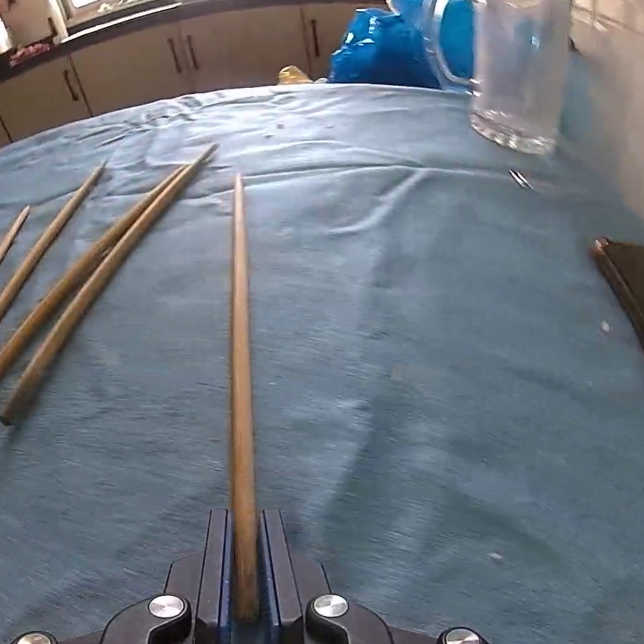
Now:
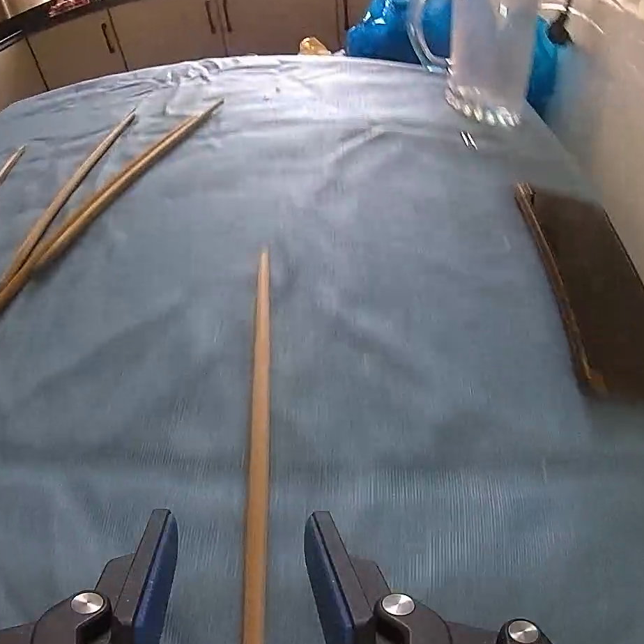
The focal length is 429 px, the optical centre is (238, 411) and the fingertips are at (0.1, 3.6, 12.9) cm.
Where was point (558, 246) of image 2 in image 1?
out of view
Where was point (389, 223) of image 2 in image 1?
[465, 306]
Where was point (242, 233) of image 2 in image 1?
[277, 344]
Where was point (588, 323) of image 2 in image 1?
out of view
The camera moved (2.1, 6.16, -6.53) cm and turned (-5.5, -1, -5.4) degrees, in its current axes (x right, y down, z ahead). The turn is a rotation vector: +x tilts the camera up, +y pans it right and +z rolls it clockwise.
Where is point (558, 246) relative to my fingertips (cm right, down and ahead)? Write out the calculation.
Match in image 1: out of view, so can't triangulate
Depth ≈ 19.1 cm
Right of the camera ≈ 19.3 cm
Down from the camera ≈ -10.0 cm
Offset = (right, down, depth) − fingertips = (19.3, -10.0, 19.1) − (0.1, 3.6, 12.9) = (19.2, -13.6, 6.2) cm
Would the fingertips close on that exact spot? no
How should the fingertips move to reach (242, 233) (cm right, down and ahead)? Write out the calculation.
Match in image 1: (277, 344)
Lens distortion: too large to triangulate
Depth ≈ 22.8 cm
Right of the camera ≈ 0.2 cm
Down from the camera ≈ -10.0 cm
Offset = (right, down, depth) − fingertips = (0.2, -10.0, 22.8) − (0.1, 3.6, 12.9) = (0.1, -13.6, 9.9) cm
Would the fingertips close on that exact spot? no
